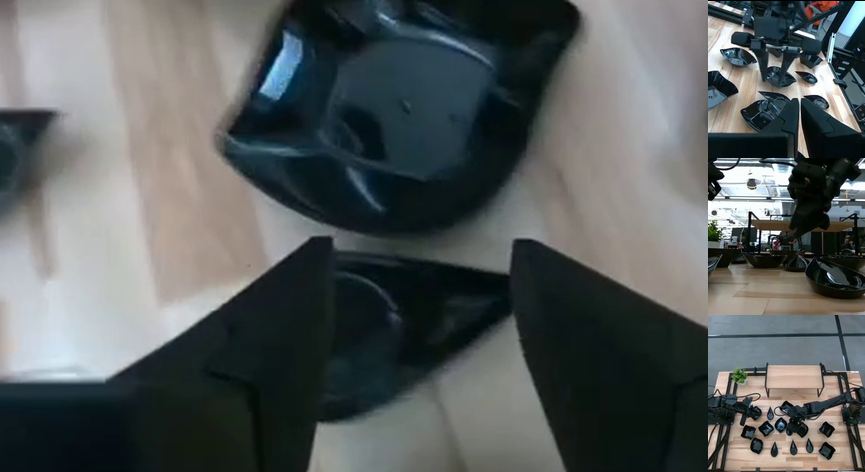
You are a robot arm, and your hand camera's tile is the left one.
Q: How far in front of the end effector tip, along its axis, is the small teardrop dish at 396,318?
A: 4.2 cm
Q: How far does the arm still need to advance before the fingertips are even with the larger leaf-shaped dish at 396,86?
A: 7.1 cm
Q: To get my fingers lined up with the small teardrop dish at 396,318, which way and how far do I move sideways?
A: left 0.2 cm
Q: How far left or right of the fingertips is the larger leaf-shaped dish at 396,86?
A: left 0.2 cm
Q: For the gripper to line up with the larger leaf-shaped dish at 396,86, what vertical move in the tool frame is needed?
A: up 1.6 cm
